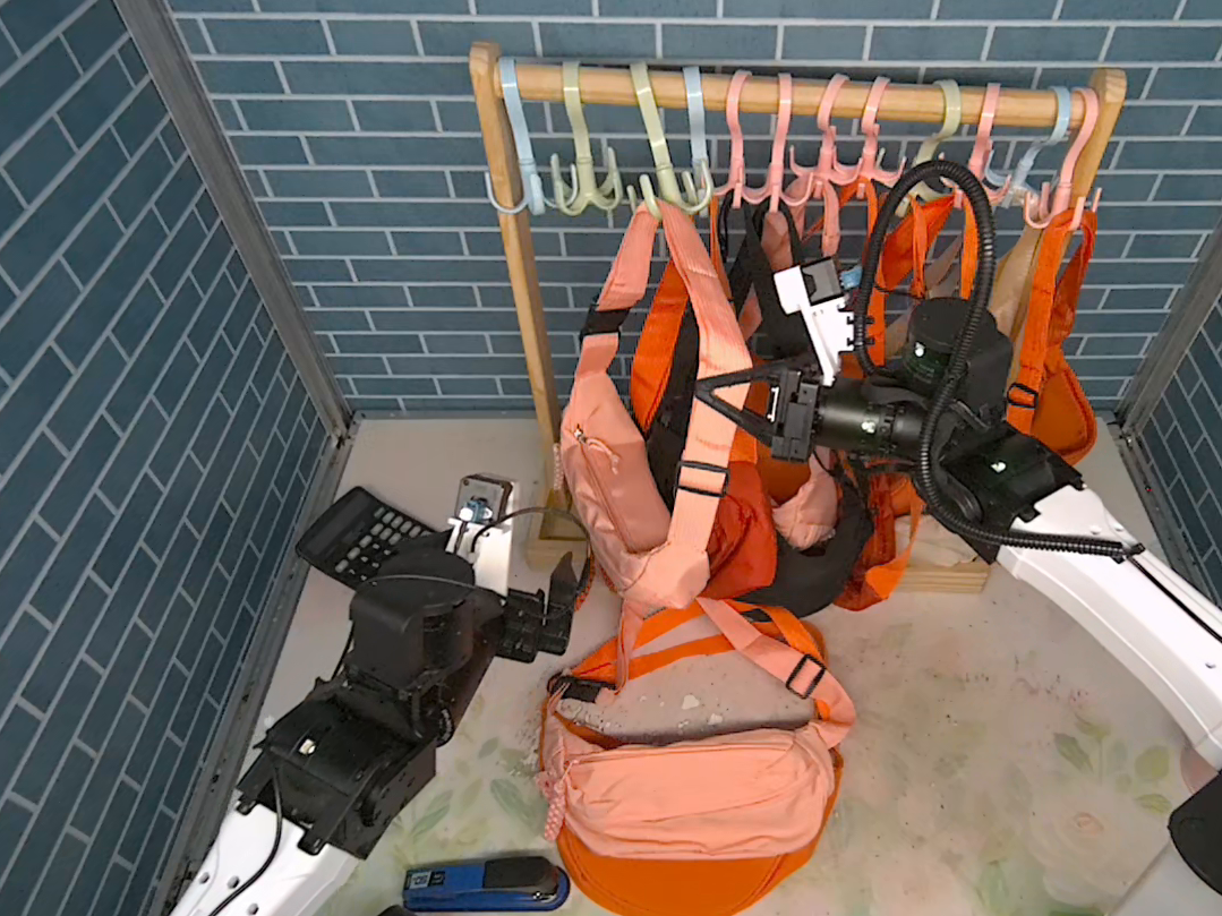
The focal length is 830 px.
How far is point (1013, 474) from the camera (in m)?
0.56
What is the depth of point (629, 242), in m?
0.73
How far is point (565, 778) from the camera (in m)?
0.80
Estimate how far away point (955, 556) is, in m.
0.96
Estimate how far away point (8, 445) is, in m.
0.68
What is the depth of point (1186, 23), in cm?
85.1
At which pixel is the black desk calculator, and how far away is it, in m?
(364, 538), 1.062 m
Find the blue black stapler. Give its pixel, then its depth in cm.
(426, 883), 78.8 cm
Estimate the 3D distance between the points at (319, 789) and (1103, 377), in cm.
114.8
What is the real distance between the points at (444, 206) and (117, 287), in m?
0.35
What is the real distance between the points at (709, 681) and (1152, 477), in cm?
74.8
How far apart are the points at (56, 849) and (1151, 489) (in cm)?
135.2
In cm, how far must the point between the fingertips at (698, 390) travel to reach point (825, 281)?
13.3
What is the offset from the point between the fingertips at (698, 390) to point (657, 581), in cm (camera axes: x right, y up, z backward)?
-3.7, -16.2, -8.3
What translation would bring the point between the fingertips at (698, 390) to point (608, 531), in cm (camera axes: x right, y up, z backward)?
-8.7, -11.9, -13.2
